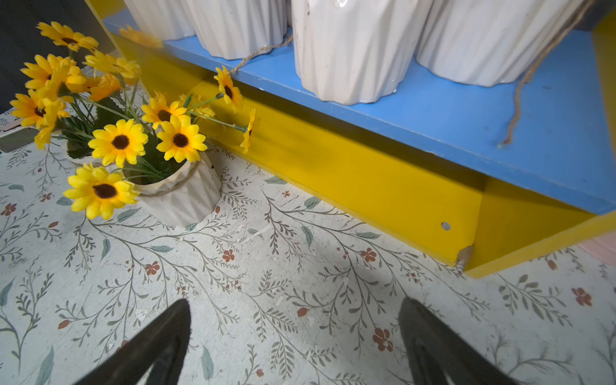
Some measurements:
How much distance separates the camera from the spot at pixel (392, 176) (centimetres)? Roughly is fine.
Roughly 30 cm from the viewpoint.
Distance of the spot at pixel (42, 344) relative to the spot at pixel (392, 176) (centimetres)? Roughly is fine.
Roughly 43 cm in a straight line.
Is the spot at pixel (42, 344) located more distant from the camera compared to the spot at pixel (431, 95)?
yes
Which one is more distant from the lens: the spot at pixel (455, 202) or the spot at pixel (321, 334)?
It's the spot at pixel (455, 202).
I need to know which is nearer the camera, the spot at pixel (54, 186) or the spot at pixel (396, 287).
It's the spot at pixel (396, 287).
How far do you reckon the spot at pixel (396, 287) is from the spot at pixel (54, 186) (centimetres)? Roughly is fine.
~49 cm
What is the distance between the spot at pixel (431, 95) and the spot at pixel (455, 202), measured point to point (centimetres)? Roughly is fine.
Just about 16 cm.
